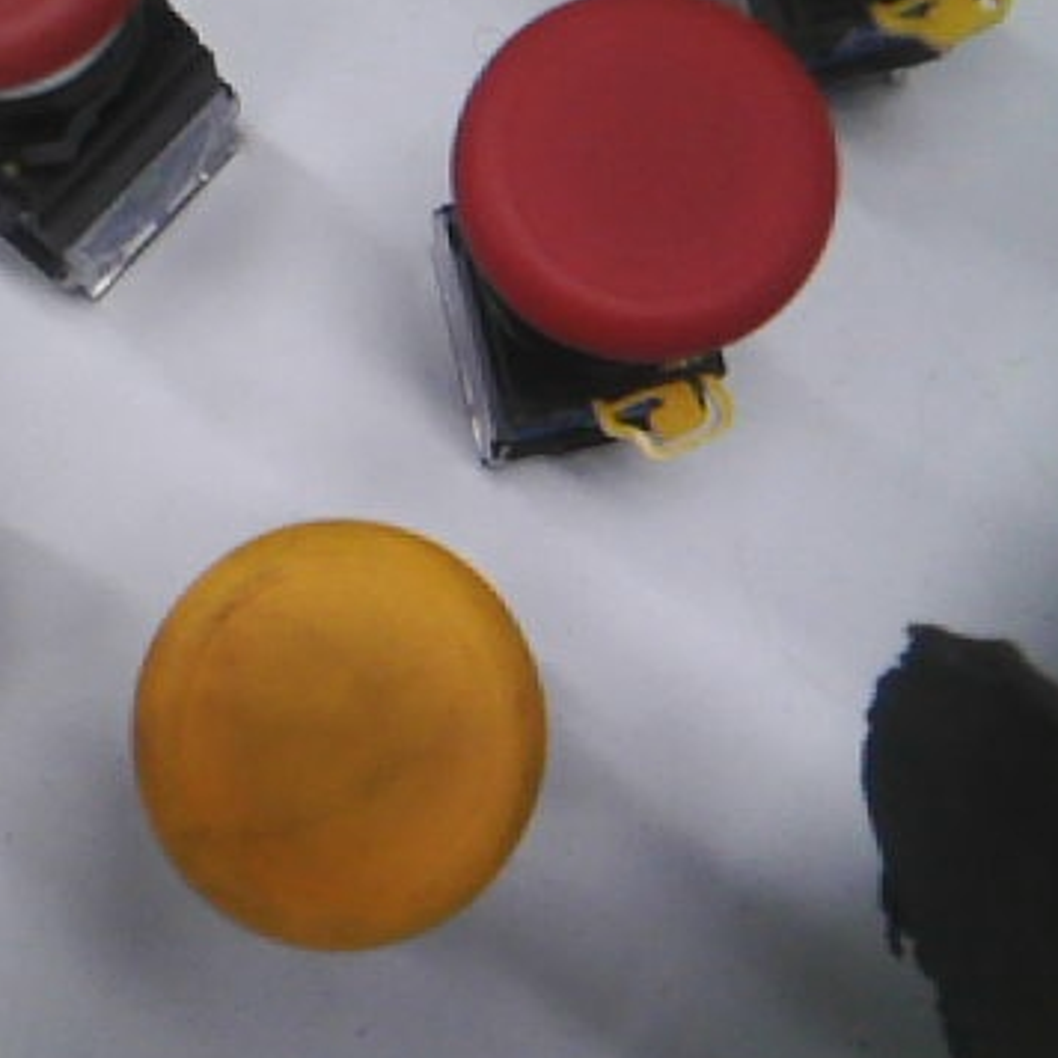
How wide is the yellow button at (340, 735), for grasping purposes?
3.7 cm
